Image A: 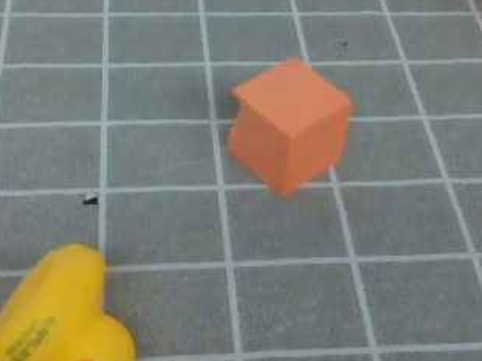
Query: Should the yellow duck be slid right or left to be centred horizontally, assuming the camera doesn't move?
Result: right
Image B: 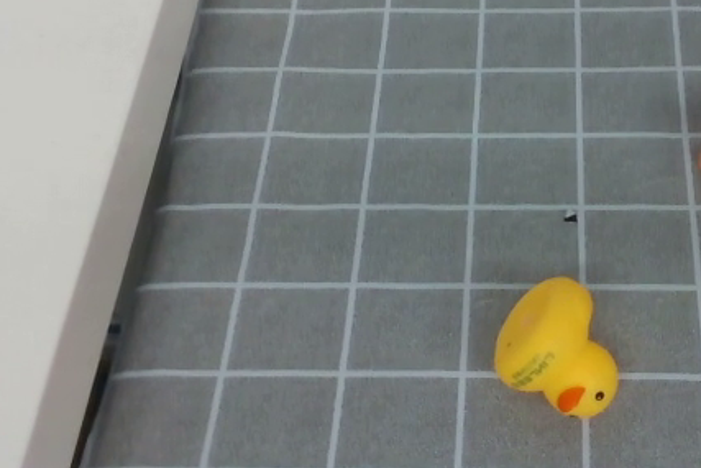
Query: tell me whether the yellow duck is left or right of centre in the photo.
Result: right
